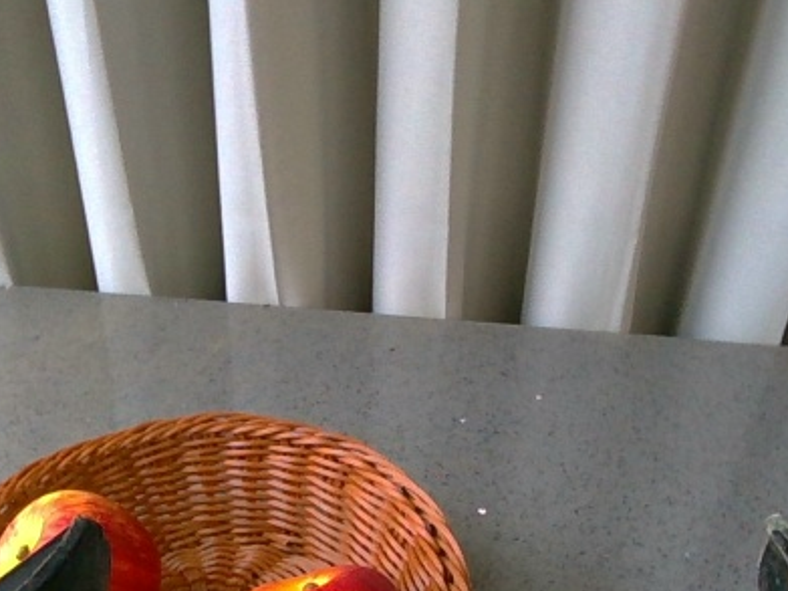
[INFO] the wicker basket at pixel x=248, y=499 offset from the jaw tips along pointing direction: 0.267 meters
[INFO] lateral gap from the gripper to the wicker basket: left by 0.065 meters
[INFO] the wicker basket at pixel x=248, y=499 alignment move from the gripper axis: left by 0.065 meters; down by 0.205 meters
